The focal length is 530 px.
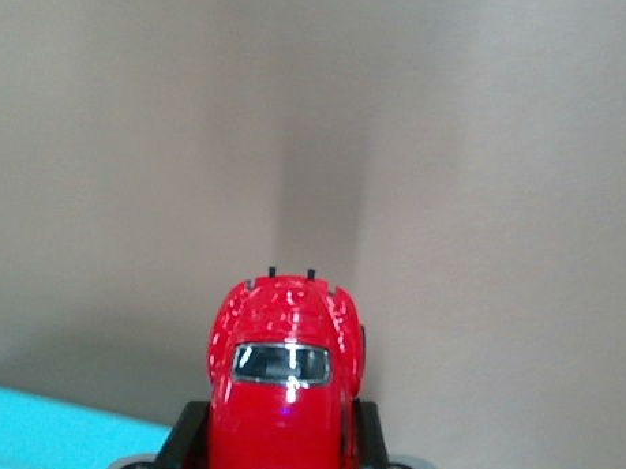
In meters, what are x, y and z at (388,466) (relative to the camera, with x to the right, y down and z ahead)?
(0.017, 0.052, 0.118)

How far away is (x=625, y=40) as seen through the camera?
27.5cm

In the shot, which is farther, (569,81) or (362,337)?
(569,81)

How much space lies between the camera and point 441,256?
30.3cm

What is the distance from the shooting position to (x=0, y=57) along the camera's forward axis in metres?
0.355

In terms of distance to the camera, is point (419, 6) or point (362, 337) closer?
point (362, 337)

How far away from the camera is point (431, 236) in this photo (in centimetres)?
30.4

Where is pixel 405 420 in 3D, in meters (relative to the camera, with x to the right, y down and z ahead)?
(0.055, 0.110, 0.308)

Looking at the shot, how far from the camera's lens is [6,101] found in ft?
1.167

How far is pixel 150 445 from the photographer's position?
0.298 metres

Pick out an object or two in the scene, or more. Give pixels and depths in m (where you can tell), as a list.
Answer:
- red beetle toy (282, 438): 0.139 m
- blue box (2, 443)

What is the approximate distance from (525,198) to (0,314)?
1.153ft

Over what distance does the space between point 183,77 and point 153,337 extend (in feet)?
0.546

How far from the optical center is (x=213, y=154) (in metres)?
0.330

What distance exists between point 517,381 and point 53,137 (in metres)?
0.327

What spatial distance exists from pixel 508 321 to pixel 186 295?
0.195 meters

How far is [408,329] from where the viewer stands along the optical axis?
0.307 metres
